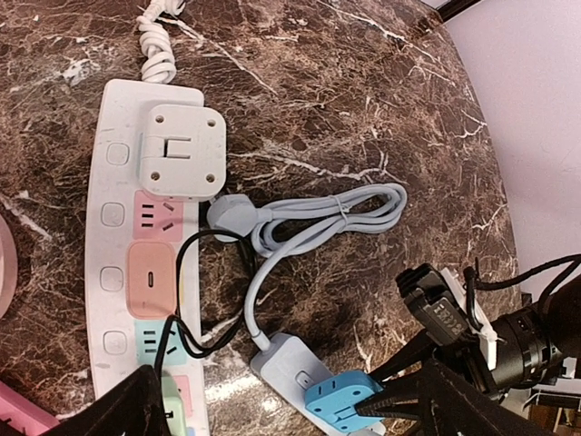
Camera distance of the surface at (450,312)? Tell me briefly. 15.3cm or so.
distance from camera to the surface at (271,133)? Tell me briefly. The camera is 28.4cm from the surface at (271,133).
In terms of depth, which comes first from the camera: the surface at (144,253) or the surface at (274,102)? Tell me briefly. I'd say the surface at (144,253).
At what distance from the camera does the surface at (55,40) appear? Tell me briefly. The surface at (55,40) sits about 19.3cm away.
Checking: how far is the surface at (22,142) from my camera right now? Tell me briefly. Roughly 17.7cm from the viewpoint.
